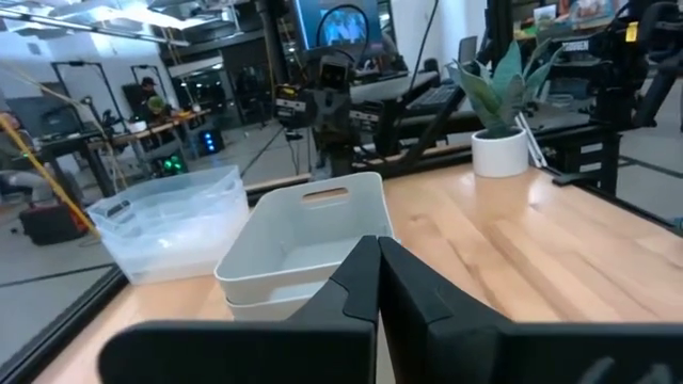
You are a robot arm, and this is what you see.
Prompt: What's the distance to the spot at (242, 126) from the camera position?
Response: 4.808 metres, roughly.

Prompt: Of the spot at (83, 158) and the spot at (644, 72), which sits deeper in the scene?
Response: The spot at (83, 158), I'd say.

Prompt: Give me the range from the camera to the spot at (454, 254).
Response: It's roughly 0.434 metres from the lens.

Prompt: What's the distance to the spot at (22, 68) from the camera position?
Response: Somewhere near 3.396 metres.

